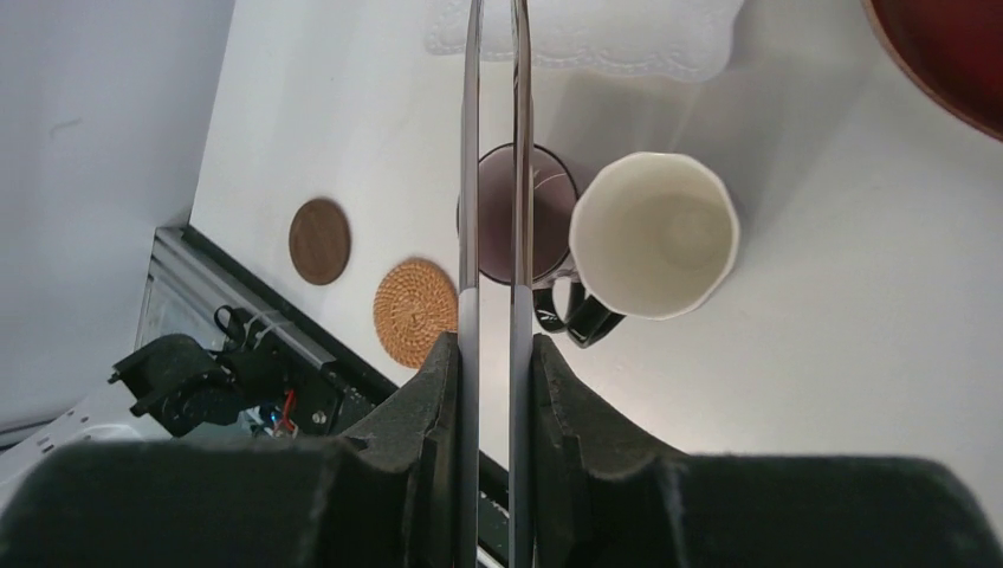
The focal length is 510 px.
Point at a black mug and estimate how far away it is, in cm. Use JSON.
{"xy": [655, 236], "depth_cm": 34.5}
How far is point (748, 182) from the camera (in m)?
0.328
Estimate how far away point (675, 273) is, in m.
0.331
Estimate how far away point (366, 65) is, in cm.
49.0
